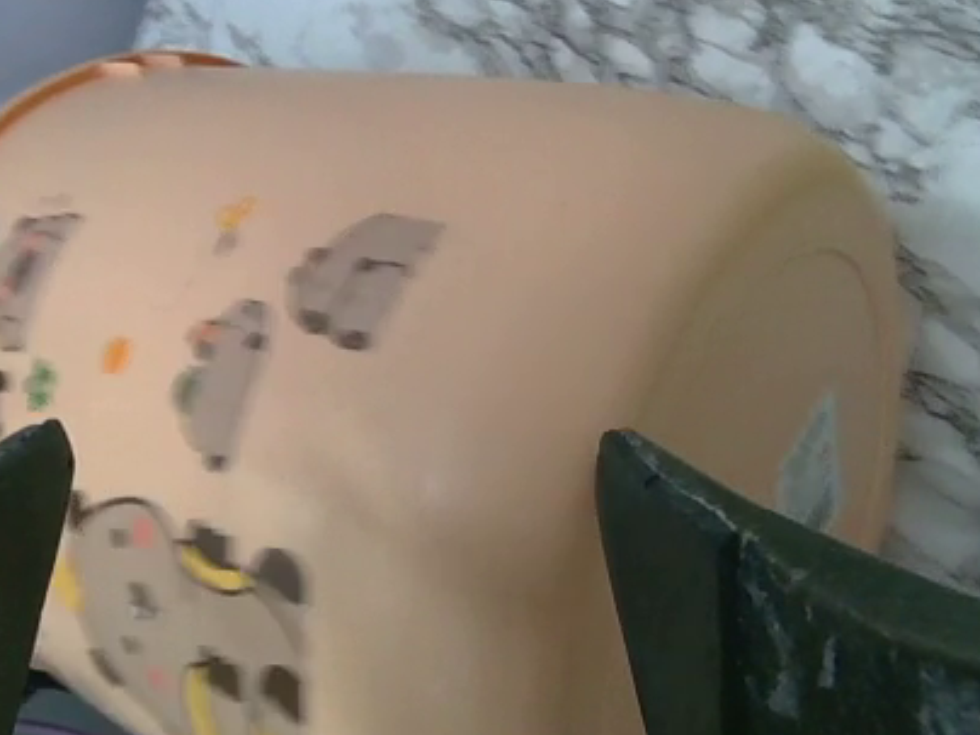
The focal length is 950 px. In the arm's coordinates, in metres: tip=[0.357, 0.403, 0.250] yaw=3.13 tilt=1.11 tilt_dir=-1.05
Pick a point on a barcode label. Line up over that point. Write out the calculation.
Barcode label: at (811, 466)
Spot straight below the gripper: (393, 438)
Offset right in the picture ≈ 0.024 m
Offset up in the picture ≈ -0.015 m
Picture right, in the arm's axes = (cos(yaw), sin(yaw)) = (cos(3.13), sin(3.13)) = (-1.000, 0.012)
Picture up, in the arm's axes = (-sin(yaw), cos(yaw)) = (-0.012, -1.000)
Move = offset right × picture right + offset up × picture up = 0.024 × (-1.000, 0.012) + (-0.015) × (-0.012, -1.000) = (-0.024, 0.015) m
Goal = tip + move = (0.357, 0.403) + (-0.024, 0.015) = (0.333, 0.418) m
Distance to move = √((-0.024)² + 0.015²) = 0.028 m
Lined up to begin with (within 0.02 m)? 0.028 ≥ 0.02, so no
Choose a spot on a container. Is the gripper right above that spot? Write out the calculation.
Container: at (338, 321)
Spot straight below the gripper: (393, 438)
Offset right in the picture ≈ -0.019 m
Offset up in the picture ≈ 0.020 m
Picture right, in the arm's axes = (cos(yaw), sin(yaw)) = (cos(3.13), sin(3.13)) = (-1.000, 0.012)
Picture up, in the arm's axes = (-sin(yaw), cos(yaw)) = (-0.012, -1.000)
Move = offset right × picture right + offset up × picture up = -0.019 × (-1.000, 0.012) + 0.020 × (-0.012, -1.000) = (0.019, -0.020) m
Goal = tip + move = (0.357, 0.403) + (0.019, -0.020) = (0.376, 0.383) m
Distance to move = √(0.019² + (-0.020)²) = 0.028 m
Lined up (within 0.02 m)? 0.028 ≥ 0.02, so no
